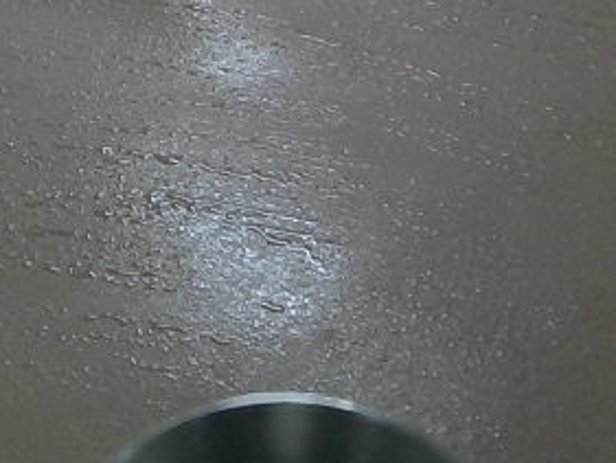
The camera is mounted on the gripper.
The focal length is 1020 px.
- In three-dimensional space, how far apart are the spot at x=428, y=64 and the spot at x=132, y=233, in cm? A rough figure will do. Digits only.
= 12
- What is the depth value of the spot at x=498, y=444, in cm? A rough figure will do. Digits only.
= 24
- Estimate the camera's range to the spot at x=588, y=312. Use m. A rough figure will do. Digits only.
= 0.27
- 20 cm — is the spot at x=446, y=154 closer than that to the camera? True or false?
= False.
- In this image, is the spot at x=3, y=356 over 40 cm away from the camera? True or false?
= False.
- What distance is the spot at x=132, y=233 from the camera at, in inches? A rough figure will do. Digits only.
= 11
